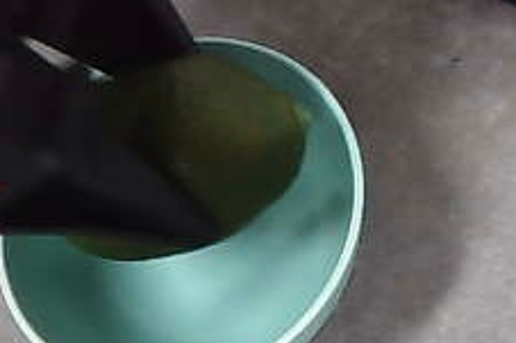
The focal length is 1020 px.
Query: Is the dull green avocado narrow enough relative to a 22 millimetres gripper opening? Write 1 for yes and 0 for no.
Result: 0
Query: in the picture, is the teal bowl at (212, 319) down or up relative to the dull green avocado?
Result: down
